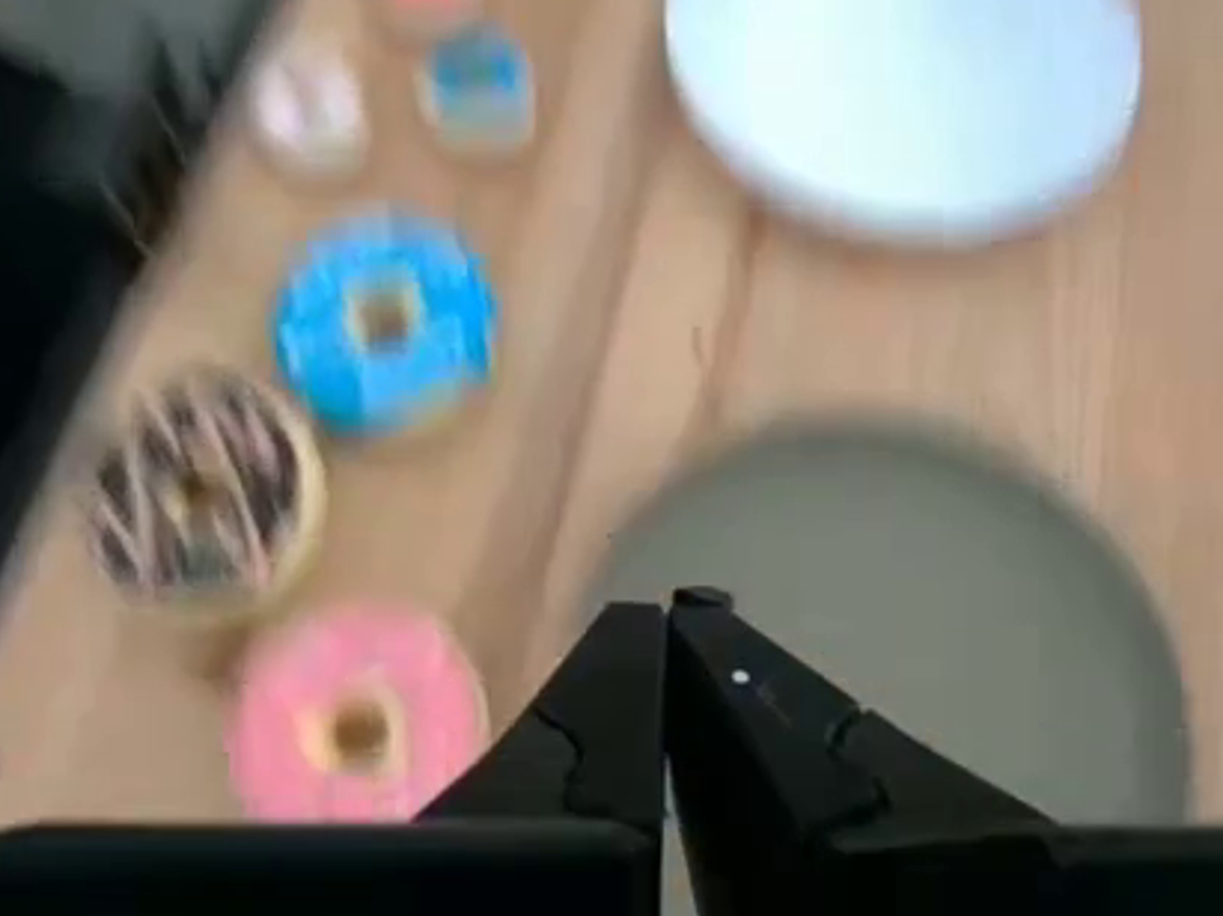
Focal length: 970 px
How wide is the blue-sprinkled donut seen at 388,304, for grasping purposes? Answer: About 3.0in.
Do you think the pink donut seen at 361,727 or the blue-sprinkled donut seen at 388,304 is closer to the camera? Answer: The pink donut.
Find the real distance, not the image one, between the pink donut seen at 361,727 and the blue-sprinkled donut seen at 388,304. Answer: About 5.7in.
